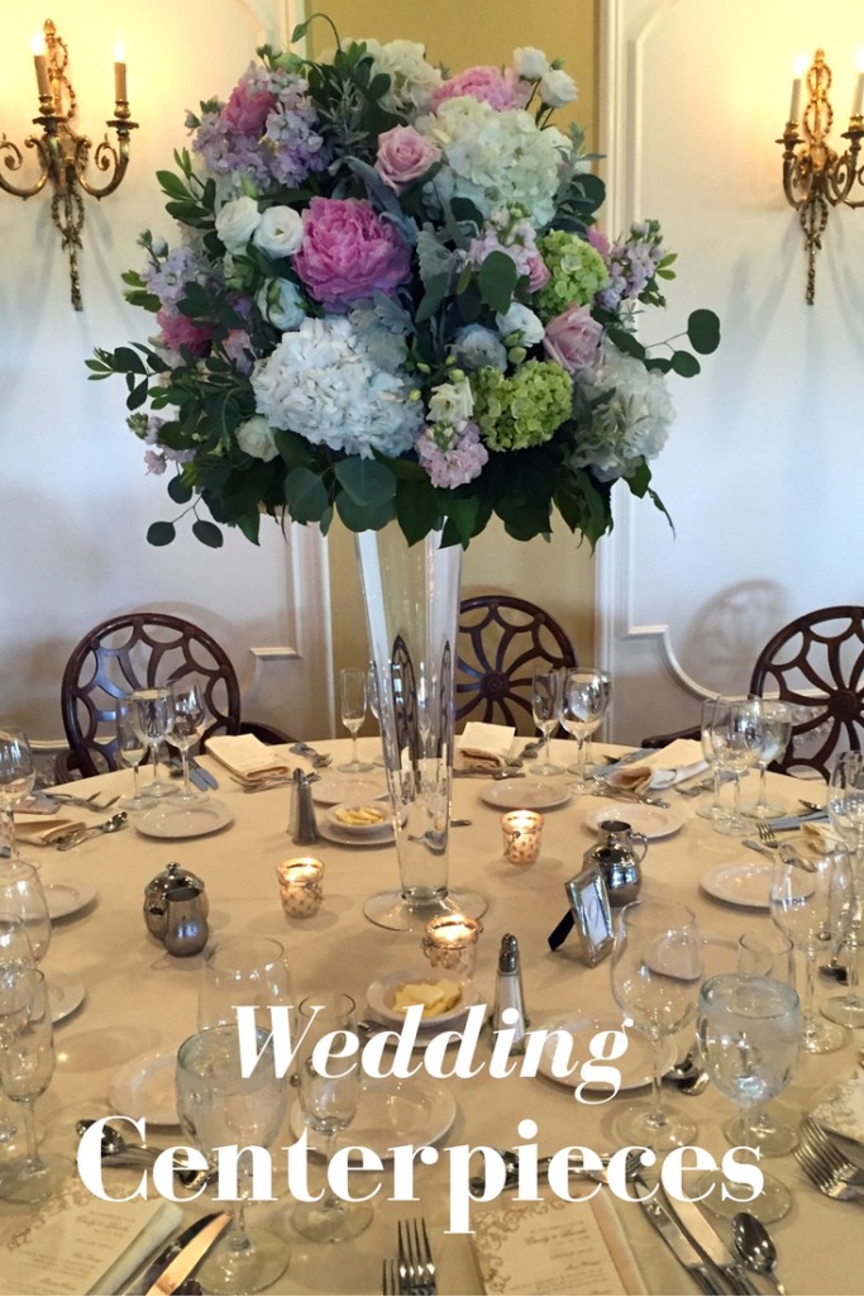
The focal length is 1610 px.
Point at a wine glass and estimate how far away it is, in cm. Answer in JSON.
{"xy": [328, 1110], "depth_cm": 138.9}
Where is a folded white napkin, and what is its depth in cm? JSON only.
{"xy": [660, 767], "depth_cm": 237.6}
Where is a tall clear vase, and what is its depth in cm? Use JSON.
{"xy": [415, 713], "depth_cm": 182.9}
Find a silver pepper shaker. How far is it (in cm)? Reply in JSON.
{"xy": [509, 994], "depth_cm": 161.3}
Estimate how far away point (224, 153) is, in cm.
164.4
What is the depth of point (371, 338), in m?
1.581
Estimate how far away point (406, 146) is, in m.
1.556
